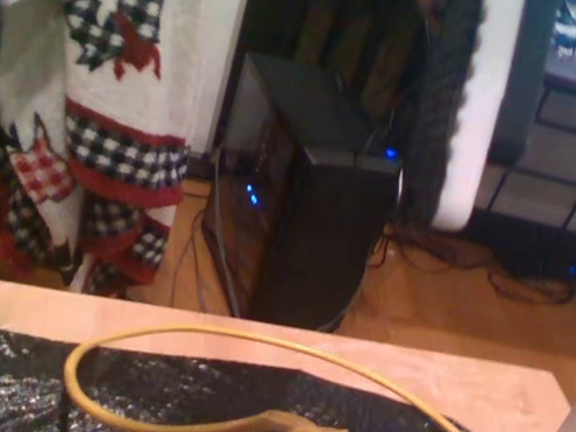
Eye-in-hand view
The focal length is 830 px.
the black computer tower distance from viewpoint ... 62.8 inches
